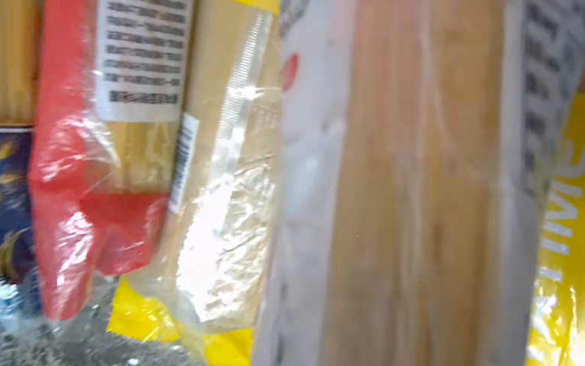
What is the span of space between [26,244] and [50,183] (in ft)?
0.123

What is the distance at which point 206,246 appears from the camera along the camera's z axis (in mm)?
222

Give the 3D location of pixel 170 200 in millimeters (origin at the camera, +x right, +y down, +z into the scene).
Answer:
(-47, 7, 223)

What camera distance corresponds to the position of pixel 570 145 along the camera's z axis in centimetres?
16.3

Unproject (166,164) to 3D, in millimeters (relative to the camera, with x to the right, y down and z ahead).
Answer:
(-48, -7, 218)

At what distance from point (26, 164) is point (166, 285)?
7.0cm

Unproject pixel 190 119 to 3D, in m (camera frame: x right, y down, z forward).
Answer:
(-0.038, -0.024, 0.214)

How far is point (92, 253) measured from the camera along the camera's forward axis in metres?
0.208

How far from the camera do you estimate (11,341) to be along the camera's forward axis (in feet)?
1.021

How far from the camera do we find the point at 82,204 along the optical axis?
0.672 feet

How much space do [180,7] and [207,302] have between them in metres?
0.113

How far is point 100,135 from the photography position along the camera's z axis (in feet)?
0.655

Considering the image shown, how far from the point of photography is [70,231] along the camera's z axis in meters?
0.207

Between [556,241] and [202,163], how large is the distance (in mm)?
139

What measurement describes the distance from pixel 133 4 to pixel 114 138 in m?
0.046

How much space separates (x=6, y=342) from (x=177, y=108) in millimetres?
181

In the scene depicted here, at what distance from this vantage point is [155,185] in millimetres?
218

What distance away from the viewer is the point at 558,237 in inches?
6.66
